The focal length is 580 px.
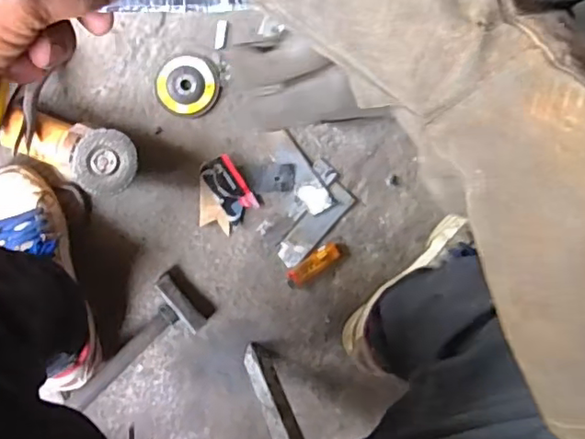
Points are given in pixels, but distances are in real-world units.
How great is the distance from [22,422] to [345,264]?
0.499 metres

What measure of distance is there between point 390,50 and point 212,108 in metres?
0.552

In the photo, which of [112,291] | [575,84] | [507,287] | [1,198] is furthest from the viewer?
[112,291]

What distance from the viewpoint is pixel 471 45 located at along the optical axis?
0.709 ft

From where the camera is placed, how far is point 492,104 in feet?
0.713

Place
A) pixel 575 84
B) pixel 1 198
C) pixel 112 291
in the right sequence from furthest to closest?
pixel 112 291, pixel 1 198, pixel 575 84

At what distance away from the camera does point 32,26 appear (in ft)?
0.777

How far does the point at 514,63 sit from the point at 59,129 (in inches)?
23.19

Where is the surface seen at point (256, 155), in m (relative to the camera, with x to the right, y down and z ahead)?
(-0.050, -0.085, 0.766)

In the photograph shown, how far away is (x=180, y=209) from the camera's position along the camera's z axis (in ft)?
2.481

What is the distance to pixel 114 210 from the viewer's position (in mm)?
750

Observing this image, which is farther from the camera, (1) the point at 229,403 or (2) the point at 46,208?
(1) the point at 229,403

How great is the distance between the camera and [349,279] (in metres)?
0.793

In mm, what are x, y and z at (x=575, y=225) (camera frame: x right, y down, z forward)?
(98, 1, 220)

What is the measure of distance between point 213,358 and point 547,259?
1.993ft

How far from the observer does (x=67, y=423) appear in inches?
15.84

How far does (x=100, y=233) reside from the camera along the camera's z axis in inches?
29.40

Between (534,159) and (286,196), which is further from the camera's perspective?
(286,196)

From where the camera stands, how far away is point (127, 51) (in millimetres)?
743

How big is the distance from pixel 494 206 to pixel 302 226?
553 mm

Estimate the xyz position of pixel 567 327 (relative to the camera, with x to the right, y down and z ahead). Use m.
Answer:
(0.099, 0.039, 0.231)

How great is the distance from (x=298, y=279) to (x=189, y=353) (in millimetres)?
175
